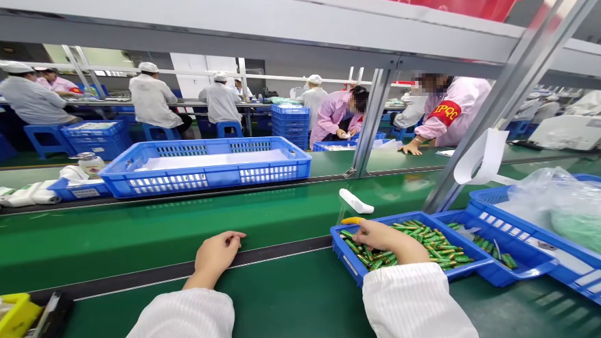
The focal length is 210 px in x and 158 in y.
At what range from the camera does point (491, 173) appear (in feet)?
1.261

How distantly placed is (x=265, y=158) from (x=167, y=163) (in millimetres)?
410

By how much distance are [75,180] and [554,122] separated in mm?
2891

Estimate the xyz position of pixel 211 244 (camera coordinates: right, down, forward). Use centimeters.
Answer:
(-16.4, 18.5, 37.7)

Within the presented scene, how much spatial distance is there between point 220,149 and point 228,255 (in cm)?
77.0

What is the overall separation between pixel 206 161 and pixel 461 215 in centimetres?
95.2

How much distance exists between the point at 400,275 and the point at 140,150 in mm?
1007

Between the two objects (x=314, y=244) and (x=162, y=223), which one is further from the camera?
(x=162, y=223)

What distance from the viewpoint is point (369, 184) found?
1.652m

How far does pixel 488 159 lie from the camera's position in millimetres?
379

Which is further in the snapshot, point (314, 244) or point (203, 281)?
point (314, 244)

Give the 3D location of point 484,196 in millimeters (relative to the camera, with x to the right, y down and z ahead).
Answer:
(466, 94, 523)

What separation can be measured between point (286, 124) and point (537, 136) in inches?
101.80

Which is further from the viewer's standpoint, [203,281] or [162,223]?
[162,223]

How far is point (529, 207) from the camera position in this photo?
550mm

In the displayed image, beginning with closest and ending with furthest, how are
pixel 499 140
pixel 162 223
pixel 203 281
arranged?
pixel 203 281 < pixel 499 140 < pixel 162 223

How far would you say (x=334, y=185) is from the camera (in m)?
0.858

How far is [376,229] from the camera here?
1.084 feet

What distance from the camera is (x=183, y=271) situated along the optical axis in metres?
0.375

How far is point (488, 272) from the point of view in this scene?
1.187ft

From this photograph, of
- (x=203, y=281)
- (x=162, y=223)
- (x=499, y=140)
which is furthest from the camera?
(x=162, y=223)

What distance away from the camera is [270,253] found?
0.418 m

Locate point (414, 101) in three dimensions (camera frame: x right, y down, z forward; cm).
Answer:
(221.8, -171.5, 436.8)
